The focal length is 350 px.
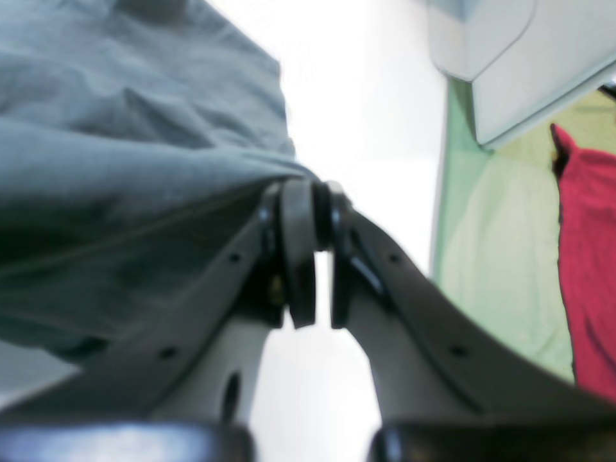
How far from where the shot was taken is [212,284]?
77mm

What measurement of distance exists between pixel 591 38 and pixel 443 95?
0.509ft

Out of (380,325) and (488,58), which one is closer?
(380,325)

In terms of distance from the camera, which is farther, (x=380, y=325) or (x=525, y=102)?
(x=525, y=102)

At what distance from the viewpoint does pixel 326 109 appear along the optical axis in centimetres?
36.4

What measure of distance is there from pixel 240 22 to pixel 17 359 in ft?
1.109

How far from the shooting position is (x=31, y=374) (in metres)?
0.206

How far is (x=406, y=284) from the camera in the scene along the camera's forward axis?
7.4cm

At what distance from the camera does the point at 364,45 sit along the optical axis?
414 mm

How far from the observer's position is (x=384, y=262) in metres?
0.081

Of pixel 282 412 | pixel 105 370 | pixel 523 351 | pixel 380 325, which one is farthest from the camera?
pixel 523 351

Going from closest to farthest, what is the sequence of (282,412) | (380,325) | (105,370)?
(105,370), (380,325), (282,412)

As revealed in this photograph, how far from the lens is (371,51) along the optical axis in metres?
0.416

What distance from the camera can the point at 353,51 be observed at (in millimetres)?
404

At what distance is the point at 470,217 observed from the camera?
1.280ft

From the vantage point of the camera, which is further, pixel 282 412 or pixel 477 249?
pixel 477 249

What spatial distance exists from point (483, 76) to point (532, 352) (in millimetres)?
336

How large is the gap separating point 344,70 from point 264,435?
1.185 ft

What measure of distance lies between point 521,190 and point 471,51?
0.666 ft

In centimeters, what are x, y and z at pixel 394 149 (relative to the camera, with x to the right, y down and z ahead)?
(9.5, -8.9, 38.2)

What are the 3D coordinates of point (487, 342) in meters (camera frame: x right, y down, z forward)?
(0.031, 0.019, 0.059)

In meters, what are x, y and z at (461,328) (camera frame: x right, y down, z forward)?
(0.028, 0.018, 0.063)

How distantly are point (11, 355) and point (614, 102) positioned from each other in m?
0.869
